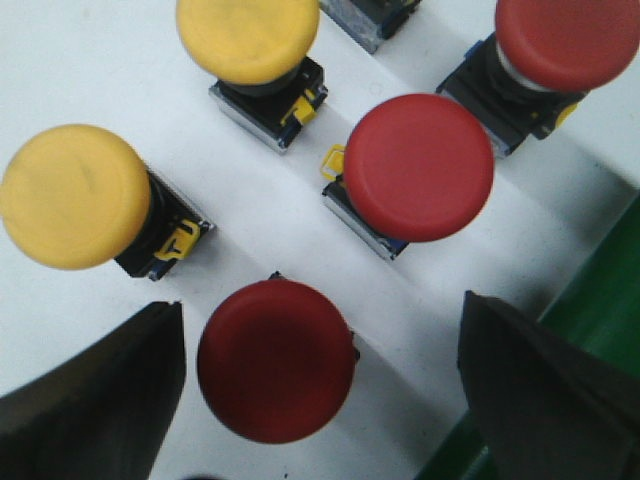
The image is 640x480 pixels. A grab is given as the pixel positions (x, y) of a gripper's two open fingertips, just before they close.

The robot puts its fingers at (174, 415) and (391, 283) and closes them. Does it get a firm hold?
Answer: Yes

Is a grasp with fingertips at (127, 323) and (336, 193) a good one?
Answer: No

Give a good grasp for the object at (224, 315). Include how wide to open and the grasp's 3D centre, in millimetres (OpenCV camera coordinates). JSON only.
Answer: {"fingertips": [[198, 288], [373, 403]], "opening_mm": 62, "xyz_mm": [-11, 38, 146]}

